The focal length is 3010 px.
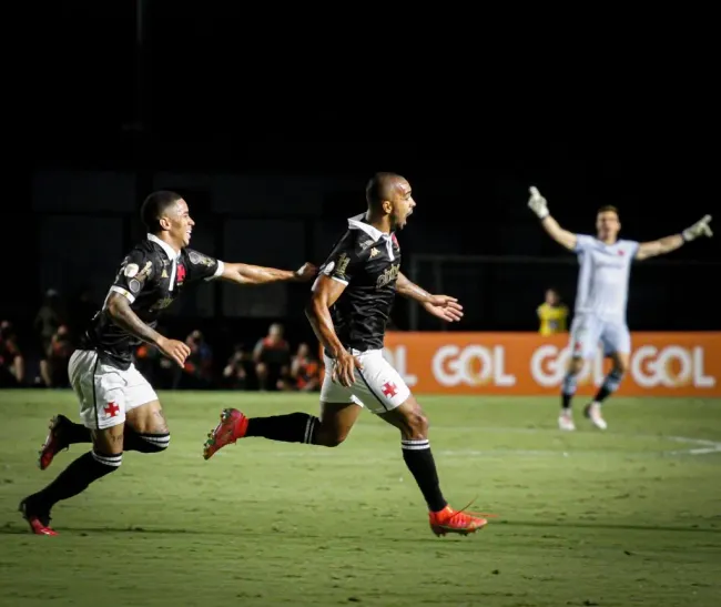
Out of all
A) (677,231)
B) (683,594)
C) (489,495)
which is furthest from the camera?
(677,231)

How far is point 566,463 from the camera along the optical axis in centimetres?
2864

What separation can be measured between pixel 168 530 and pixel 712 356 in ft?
111

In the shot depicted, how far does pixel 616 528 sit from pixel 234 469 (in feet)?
25.8

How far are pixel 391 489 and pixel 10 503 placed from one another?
3649 mm

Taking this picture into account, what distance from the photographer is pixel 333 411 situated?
19.3 m

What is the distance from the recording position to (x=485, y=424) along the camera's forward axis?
38844 mm

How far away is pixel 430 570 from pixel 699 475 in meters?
11.0

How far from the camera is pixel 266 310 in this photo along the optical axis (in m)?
63.3

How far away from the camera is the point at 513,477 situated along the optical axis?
2611 cm

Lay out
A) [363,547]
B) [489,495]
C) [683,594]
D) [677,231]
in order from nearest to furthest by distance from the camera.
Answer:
[683,594] → [363,547] → [489,495] → [677,231]

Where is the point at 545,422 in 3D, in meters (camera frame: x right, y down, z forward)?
(2.42, 1.56, 39.41)

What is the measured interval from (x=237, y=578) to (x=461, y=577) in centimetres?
118

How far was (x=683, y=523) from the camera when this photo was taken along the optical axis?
66.8 ft

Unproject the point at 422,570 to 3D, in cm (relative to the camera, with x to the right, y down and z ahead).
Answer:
(33, 143, 1603)

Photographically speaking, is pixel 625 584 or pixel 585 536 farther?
pixel 585 536

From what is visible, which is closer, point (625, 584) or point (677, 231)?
point (625, 584)

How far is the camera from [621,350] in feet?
119

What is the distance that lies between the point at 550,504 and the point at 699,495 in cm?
179

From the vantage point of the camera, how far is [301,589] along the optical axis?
14789 mm

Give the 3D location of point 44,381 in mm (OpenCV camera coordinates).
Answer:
(-5624, 1384, 53562)

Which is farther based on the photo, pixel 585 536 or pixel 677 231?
pixel 677 231

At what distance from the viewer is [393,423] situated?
18.8 metres
